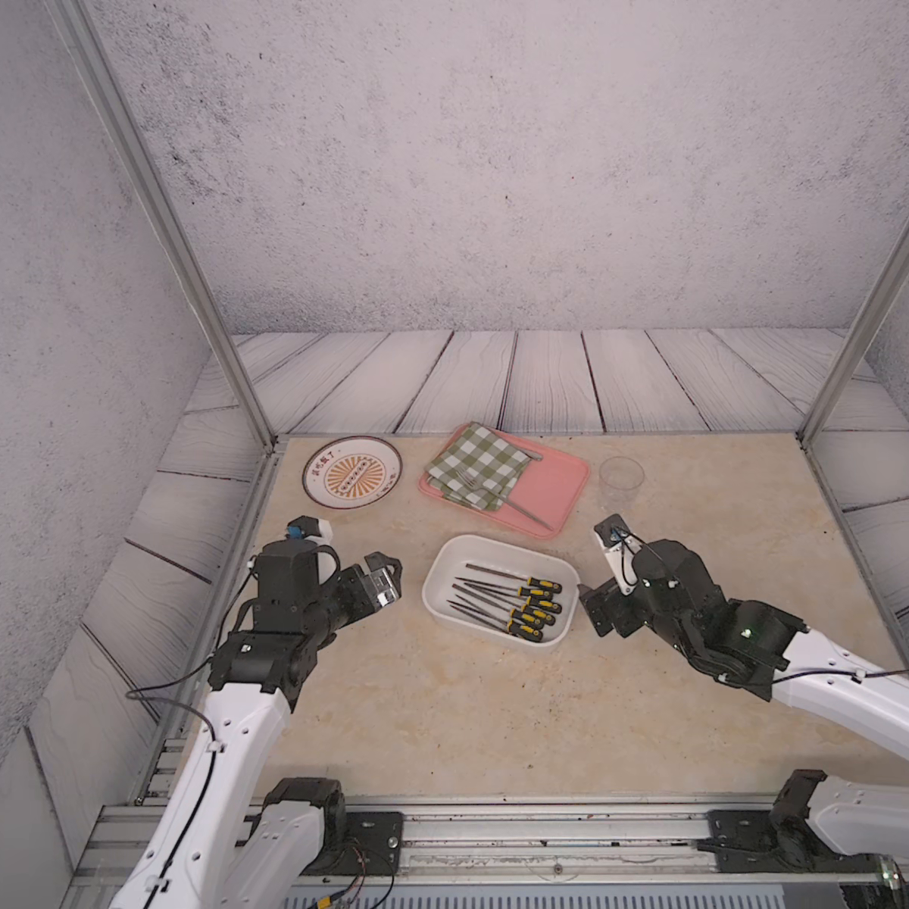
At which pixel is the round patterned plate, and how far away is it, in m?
(344, 472), 1.174 m
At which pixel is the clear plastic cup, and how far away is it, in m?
(618, 476), 1.118 m
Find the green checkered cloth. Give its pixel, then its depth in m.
(479, 467), 1.157 m
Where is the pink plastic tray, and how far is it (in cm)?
(545, 494), 113.6 cm
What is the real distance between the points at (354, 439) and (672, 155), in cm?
78.3
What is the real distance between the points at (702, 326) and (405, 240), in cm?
56.1
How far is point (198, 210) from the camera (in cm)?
90.0
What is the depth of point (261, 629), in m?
0.589
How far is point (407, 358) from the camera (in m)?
1.127
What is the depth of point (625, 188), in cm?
88.8
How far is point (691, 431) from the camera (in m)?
1.275
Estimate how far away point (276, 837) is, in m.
0.579
